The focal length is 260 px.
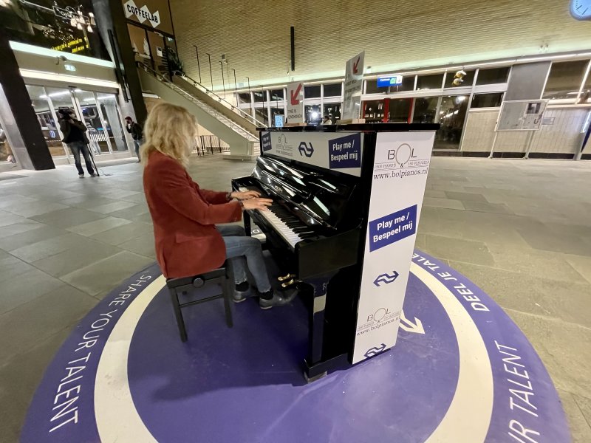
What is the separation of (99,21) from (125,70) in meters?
1.90

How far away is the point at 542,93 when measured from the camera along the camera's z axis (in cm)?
877

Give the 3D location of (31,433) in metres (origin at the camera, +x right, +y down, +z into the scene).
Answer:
(-1.19, 0.95, 1.16)

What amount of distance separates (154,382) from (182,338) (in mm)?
281

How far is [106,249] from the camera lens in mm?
2902

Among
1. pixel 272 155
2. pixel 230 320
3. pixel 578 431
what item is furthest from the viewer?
pixel 272 155

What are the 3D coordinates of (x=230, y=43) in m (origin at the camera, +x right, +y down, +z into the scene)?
(-2.57, -6.98, 10.11)

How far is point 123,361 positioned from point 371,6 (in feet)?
30.0

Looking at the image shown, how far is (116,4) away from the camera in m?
9.19

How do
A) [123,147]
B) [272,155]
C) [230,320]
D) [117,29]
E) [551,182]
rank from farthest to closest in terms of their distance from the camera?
[123,147], [117,29], [551,182], [272,155], [230,320]

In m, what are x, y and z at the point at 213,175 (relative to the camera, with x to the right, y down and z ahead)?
(-2.27, -1.29, 7.17)

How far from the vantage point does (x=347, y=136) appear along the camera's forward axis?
120cm

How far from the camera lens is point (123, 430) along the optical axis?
1166 millimetres

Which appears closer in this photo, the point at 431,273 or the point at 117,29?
the point at 431,273

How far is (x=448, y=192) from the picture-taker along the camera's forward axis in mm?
5141

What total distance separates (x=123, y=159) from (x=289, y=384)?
12.9 m

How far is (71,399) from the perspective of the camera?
130 cm

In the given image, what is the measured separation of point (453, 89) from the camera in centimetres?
991

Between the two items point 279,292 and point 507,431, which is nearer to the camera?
point 507,431

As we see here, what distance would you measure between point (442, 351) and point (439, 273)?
936 millimetres

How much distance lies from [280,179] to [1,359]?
2051 mm

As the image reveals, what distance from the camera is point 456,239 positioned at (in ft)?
9.96

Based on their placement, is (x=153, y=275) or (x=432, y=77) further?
(x=432, y=77)
